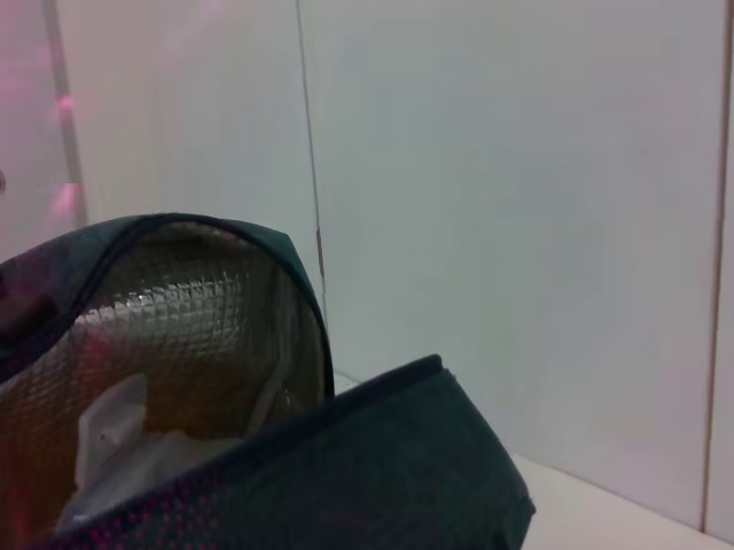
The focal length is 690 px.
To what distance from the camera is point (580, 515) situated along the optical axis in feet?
1.35

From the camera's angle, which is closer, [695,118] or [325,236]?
[695,118]

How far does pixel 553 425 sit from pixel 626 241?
14.1 centimetres

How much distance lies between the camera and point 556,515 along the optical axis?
0.41m

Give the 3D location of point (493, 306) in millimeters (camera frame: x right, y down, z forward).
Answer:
(80, 20, 466)

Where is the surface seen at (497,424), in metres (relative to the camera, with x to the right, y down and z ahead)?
(0.087, 0.105, 0.495)

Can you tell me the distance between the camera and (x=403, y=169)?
506 millimetres

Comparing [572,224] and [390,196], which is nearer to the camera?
[572,224]

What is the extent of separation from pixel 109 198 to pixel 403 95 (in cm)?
74.4

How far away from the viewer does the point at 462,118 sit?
0.45m

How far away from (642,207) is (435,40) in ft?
0.59

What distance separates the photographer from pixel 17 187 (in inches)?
48.55

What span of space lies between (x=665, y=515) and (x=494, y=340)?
0.476 feet

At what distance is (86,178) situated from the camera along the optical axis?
3.821ft

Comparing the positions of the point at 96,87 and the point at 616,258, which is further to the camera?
the point at 96,87

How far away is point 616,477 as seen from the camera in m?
0.42

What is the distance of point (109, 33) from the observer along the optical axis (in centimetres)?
94.2

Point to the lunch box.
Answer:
[120, 442]
